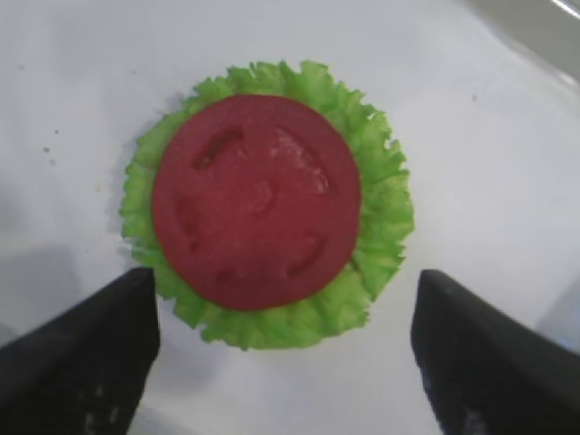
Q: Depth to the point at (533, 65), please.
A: About 21.6 centimeters from the camera.
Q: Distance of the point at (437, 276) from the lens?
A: Approximately 11.4 centimeters.
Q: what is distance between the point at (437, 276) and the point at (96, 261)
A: About 14.9 centimeters.
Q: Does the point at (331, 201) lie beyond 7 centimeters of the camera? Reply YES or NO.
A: YES
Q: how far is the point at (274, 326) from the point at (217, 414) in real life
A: Around 5.4 centimeters, point to point.
